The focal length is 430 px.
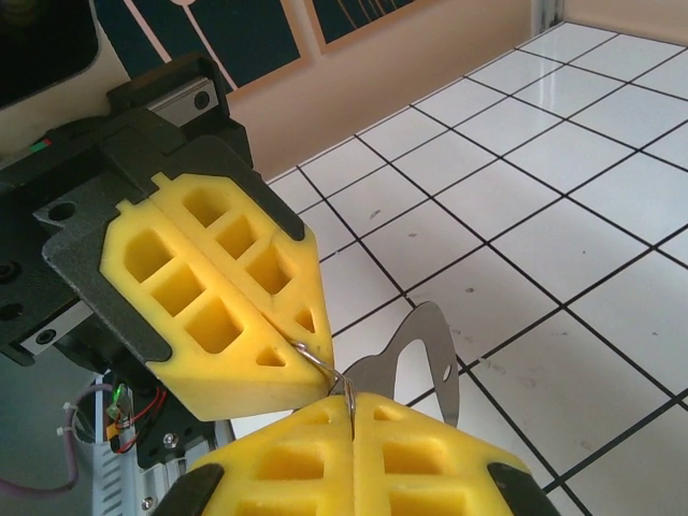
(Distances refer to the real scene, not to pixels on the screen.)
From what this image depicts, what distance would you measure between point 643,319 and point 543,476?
0.493ft

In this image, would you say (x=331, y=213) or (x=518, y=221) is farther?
(x=331, y=213)

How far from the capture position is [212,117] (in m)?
0.14

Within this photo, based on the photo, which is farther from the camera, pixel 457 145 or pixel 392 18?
pixel 392 18

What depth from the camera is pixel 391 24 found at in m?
0.65

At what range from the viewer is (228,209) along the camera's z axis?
0.359 ft

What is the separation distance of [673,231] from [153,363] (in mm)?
443

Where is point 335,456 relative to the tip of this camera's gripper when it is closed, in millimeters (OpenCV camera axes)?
(-3, -4, -27)

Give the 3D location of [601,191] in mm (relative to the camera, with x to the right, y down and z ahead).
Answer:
(263, -72, 430)

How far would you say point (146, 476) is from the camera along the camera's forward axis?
36.6 cm

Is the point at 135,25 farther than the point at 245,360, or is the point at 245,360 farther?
the point at 135,25

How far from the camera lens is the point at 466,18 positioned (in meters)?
0.69

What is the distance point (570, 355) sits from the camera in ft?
1.08

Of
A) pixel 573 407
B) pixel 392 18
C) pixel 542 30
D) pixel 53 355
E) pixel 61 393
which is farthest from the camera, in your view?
pixel 542 30

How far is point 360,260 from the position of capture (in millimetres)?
467

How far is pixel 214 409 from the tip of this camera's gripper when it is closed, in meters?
0.04

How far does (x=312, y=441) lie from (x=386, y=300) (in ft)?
1.16

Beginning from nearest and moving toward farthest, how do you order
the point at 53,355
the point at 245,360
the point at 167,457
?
the point at 245,360, the point at 167,457, the point at 53,355

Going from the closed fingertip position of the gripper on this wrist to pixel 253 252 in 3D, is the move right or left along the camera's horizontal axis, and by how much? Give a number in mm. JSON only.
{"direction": "left", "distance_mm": 24}

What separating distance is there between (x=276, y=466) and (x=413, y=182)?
0.49m

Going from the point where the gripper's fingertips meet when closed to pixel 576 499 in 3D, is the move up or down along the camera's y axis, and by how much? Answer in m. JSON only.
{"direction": "down", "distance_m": 0.117}

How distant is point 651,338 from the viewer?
320 mm

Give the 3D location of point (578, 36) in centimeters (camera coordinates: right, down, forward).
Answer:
(36.2, -34.8, 64.7)

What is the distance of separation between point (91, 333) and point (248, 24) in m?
0.46

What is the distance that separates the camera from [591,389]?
309 millimetres

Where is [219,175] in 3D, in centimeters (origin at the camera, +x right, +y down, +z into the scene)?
(-3.2, -2.2, 11.0)

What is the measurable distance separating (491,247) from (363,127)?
383 millimetres
